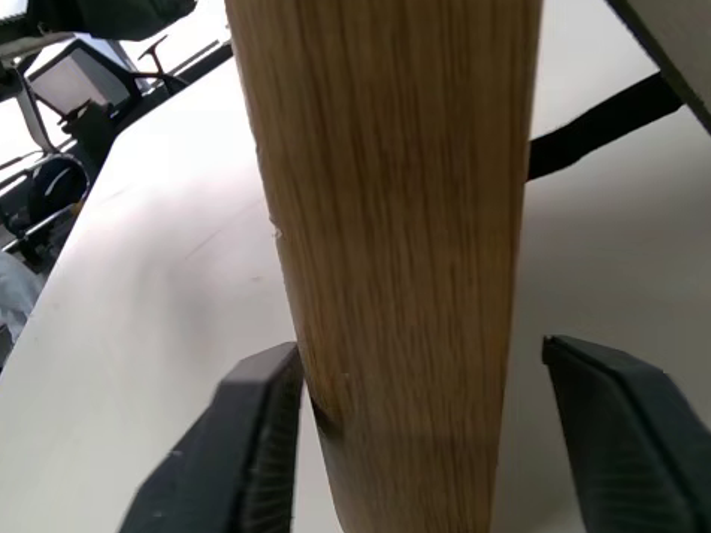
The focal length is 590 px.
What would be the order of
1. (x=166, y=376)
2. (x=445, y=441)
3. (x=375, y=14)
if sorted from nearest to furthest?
(x=375, y=14) → (x=445, y=441) → (x=166, y=376)

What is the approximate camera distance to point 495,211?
7.2 centimetres

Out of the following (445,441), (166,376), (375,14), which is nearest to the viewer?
(375,14)

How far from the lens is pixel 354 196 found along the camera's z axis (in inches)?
2.86

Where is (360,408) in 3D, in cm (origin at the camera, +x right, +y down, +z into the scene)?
(0.1, 2.2, 9.0)

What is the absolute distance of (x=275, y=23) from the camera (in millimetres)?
65

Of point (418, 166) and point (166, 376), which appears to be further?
point (166, 376)

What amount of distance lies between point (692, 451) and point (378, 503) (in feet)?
0.181

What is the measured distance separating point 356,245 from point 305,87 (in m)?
0.020

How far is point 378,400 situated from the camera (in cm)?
8.8

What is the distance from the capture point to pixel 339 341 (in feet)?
0.272

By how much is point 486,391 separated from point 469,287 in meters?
0.019

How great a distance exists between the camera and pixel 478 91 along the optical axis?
0.066 m

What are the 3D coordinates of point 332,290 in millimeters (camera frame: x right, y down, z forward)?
(-3, 3, 79)

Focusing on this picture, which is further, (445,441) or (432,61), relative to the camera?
(445,441)

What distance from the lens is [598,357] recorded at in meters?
0.082

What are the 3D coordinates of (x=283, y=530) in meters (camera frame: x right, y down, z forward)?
(-0.010, 0.035, 0.076)

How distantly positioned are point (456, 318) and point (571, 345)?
0.86 inches

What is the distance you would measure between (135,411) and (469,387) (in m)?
0.162

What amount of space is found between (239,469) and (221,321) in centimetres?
16.9

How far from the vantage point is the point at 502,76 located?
66mm

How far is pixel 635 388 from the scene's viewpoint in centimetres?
7.2
